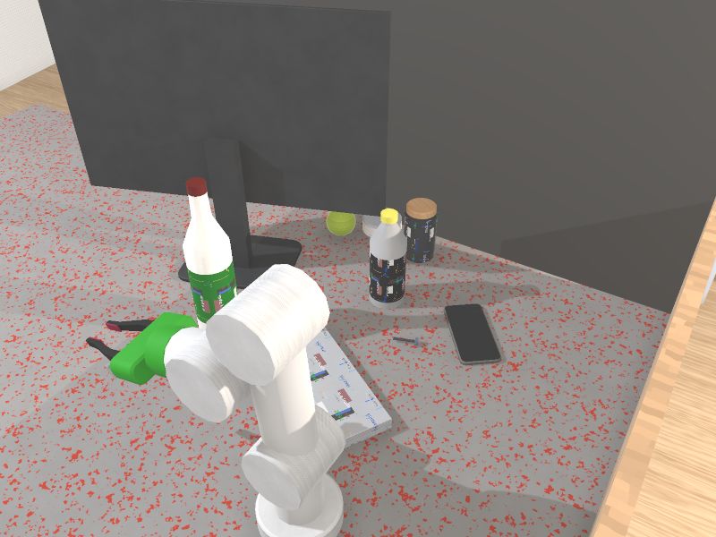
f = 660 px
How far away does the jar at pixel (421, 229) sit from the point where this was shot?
Approximately 128.7 cm.
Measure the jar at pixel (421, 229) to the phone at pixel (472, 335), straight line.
Approximately 24.2 cm.
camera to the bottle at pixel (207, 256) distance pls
Approximately 105.1 cm.
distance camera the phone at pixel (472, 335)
Approximately 116.4 cm.
